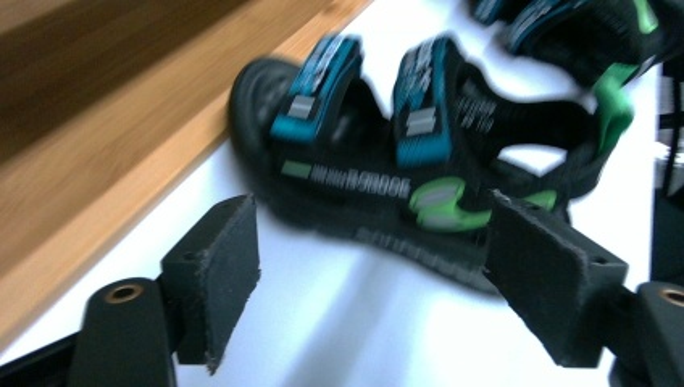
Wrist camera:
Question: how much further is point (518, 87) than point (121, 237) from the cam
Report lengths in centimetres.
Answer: about 10.0 cm

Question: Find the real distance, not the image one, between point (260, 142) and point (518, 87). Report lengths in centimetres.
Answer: about 20.8 cm

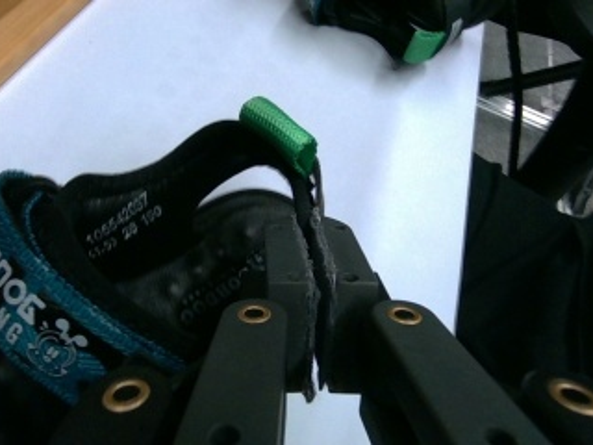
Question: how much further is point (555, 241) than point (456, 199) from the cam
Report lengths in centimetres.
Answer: about 11.8 cm

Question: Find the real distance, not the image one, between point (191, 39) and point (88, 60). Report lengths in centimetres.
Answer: about 6.1 cm

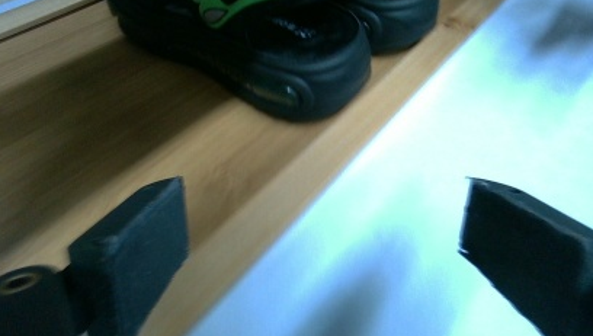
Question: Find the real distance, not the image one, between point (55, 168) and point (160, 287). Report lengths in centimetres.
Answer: about 11.5 cm

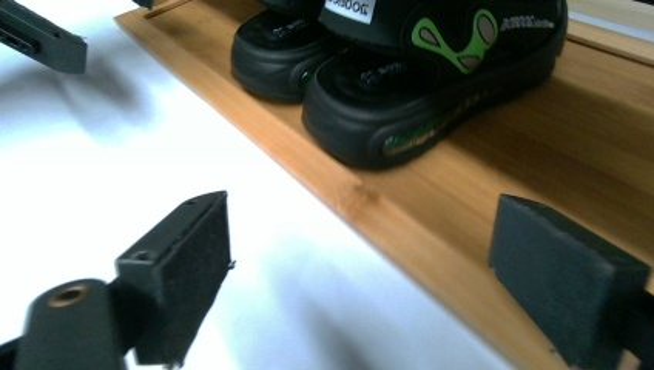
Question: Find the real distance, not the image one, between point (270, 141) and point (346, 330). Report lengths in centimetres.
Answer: about 11.1 cm

